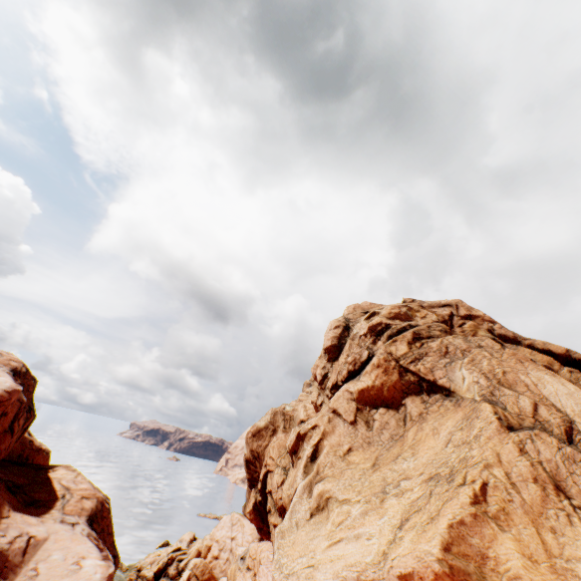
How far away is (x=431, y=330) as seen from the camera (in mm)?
26410

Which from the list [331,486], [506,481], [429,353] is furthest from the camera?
[429,353]

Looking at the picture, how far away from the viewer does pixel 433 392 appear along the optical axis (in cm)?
2202

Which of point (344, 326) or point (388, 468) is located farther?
point (344, 326)

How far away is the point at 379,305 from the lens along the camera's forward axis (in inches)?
1344

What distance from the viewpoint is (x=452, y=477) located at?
15.5 m

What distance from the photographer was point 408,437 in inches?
777

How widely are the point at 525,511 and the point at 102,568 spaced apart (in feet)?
76.6

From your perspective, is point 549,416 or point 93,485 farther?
point 93,485

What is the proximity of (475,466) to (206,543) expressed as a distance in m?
46.4

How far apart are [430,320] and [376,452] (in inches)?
519

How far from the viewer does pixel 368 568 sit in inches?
519

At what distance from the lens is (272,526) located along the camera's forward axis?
22654 millimetres

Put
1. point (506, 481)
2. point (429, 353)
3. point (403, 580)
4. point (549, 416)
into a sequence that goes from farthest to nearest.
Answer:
point (429, 353) > point (549, 416) > point (506, 481) > point (403, 580)

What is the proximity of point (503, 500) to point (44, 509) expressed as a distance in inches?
1111

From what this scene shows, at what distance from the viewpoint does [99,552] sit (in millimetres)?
19962

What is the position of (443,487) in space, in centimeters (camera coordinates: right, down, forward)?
(738, 956, 1524)

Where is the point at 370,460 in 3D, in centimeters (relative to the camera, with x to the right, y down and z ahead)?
(479, 1032, 1899)

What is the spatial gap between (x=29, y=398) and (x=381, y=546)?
33.3m

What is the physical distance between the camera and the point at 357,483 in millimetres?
17392

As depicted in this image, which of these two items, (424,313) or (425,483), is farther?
(424,313)

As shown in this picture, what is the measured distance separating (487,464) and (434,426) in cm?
390

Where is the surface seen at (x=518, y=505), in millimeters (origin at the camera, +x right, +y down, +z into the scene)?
(10222, 9713, 14226)
